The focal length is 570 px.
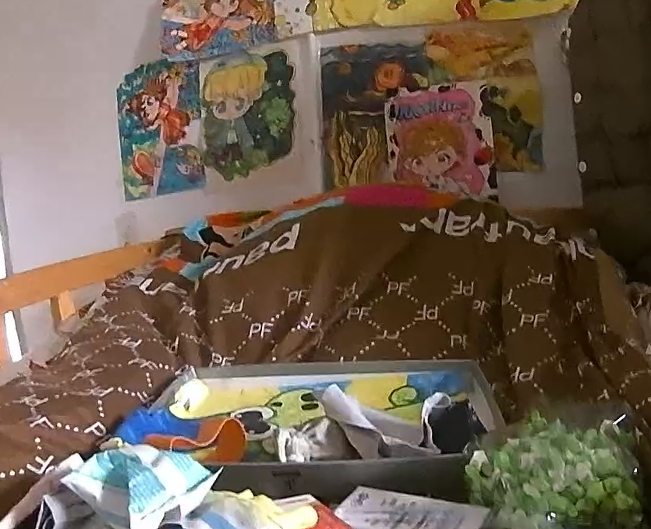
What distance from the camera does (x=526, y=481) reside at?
36.3 cm

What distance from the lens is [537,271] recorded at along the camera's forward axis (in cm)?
79.7

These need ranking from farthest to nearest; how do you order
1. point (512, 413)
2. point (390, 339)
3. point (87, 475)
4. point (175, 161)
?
point (175, 161) → point (390, 339) → point (512, 413) → point (87, 475)

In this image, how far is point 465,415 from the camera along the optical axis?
0.448 m

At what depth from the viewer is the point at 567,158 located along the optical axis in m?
1.295

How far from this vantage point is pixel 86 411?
1.821ft

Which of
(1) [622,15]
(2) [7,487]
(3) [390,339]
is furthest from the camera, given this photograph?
(1) [622,15]

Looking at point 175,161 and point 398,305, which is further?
point 175,161

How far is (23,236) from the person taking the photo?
64.86 inches

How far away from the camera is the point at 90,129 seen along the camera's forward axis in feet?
5.105

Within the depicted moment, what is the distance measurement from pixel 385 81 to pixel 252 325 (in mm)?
794

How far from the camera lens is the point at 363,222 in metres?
0.981

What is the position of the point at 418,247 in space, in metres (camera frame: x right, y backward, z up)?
(0.146, -0.916, 0.028)

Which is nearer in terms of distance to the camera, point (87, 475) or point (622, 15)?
point (87, 475)

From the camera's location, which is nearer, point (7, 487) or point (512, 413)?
point (7, 487)

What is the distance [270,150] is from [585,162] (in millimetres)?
762

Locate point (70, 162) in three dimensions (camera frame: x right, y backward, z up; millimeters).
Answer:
(-748, -1582, 329)

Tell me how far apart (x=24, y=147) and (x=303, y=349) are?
133.2cm

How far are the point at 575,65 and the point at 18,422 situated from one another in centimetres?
109.1

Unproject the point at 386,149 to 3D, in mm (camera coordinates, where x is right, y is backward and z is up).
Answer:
(142, -1386, 282)

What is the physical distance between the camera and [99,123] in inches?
60.85

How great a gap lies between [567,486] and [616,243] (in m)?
0.701

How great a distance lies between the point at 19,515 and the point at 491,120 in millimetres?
1268
